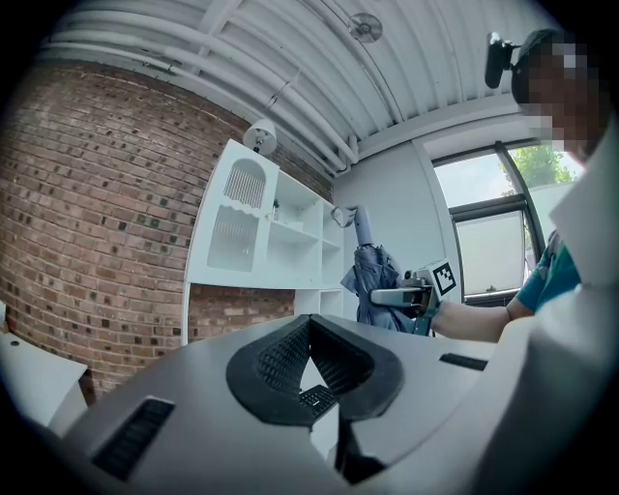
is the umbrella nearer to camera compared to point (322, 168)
yep

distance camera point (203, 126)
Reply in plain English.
Maybe 712 mm.

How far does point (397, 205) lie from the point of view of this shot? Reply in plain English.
Around 1208 mm.

